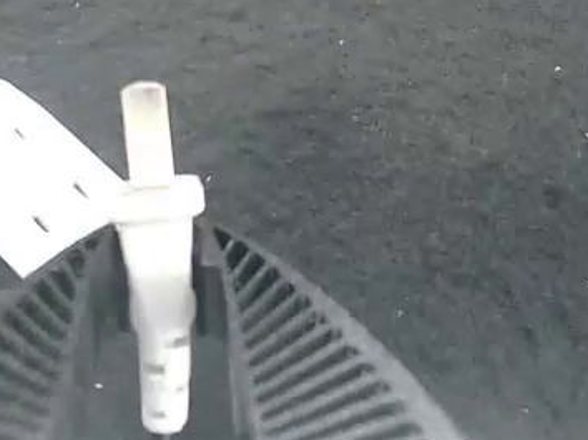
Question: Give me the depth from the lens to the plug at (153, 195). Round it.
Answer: 12 centimetres

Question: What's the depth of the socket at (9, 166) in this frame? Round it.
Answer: 17 centimetres

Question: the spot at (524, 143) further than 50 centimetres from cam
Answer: No

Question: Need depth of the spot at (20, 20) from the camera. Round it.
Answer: 20 centimetres

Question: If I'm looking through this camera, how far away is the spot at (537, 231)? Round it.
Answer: 22 centimetres

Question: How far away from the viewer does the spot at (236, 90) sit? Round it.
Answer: 21 centimetres

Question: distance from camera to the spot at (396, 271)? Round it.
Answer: 20 centimetres

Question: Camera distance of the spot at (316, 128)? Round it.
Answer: 21 centimetres

